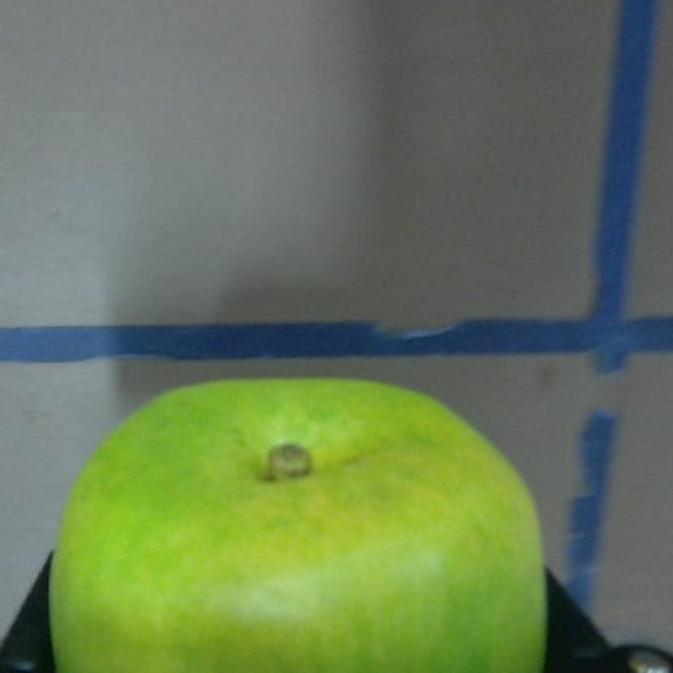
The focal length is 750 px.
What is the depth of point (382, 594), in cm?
10.9
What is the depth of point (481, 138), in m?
0.188
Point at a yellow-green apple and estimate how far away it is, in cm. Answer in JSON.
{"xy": [265, 532], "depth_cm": 11.4}
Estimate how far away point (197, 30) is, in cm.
18.3
